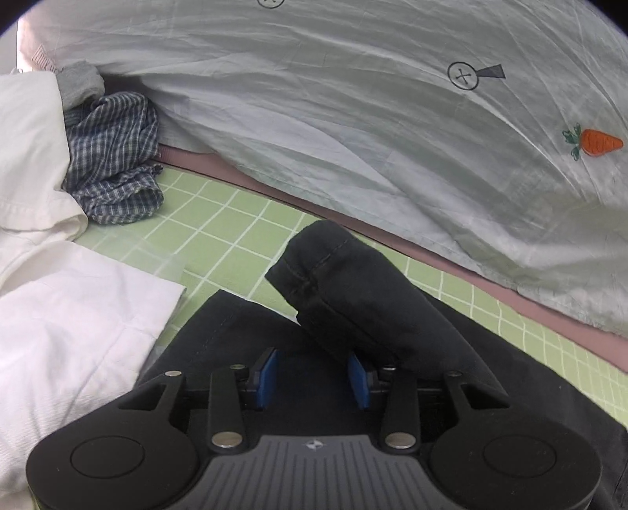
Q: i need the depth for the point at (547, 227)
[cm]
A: 22.2
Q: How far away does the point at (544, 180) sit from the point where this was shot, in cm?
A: 19.5
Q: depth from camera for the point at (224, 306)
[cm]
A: 18.2
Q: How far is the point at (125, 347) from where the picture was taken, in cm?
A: 15.0
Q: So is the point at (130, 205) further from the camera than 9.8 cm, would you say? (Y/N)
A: Y
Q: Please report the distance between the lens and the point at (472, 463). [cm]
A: 4.8
